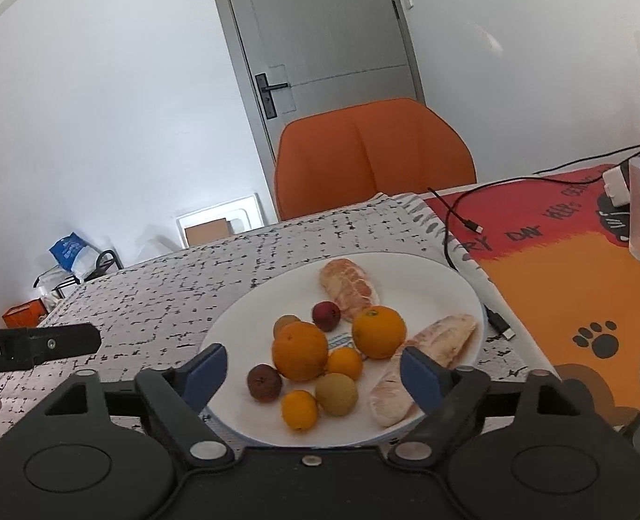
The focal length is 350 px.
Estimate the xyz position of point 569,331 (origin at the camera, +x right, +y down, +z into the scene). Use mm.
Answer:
(196, 55, 218)

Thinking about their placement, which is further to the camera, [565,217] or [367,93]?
[367,93]

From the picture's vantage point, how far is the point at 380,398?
0.187 meters

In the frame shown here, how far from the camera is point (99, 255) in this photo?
5.586 feet

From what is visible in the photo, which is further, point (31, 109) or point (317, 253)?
point (31, 109)

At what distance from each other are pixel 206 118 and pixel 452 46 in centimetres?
119.7

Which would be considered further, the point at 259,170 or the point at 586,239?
the point at 259,170

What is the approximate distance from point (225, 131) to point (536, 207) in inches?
60.93

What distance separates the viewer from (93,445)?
0.048 metres

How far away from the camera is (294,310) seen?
1.011ft

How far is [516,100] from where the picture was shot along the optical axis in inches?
33.52

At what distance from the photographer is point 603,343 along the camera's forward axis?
0.633ft

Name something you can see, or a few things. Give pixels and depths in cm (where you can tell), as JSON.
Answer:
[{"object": "small red fruit", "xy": [326, 315], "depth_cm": 28.2}, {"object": "dark red fruit", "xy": [262, 382], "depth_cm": 22.3}, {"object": "brown-green round fruit", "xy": [336, 394], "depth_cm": 19.8}, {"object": "white plate", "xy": [435, 275], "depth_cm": 26.9}, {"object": "small yellowish fruit", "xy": [284, 322]}, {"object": "black cable", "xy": [448, 231]}]

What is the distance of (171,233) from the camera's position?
1.828 metres

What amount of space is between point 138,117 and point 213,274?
1.567 metres

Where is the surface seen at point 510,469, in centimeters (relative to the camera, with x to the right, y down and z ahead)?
(3.3, 3.6, 4.6)

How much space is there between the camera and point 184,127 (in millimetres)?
1600

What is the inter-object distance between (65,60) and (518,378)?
229.1 cm
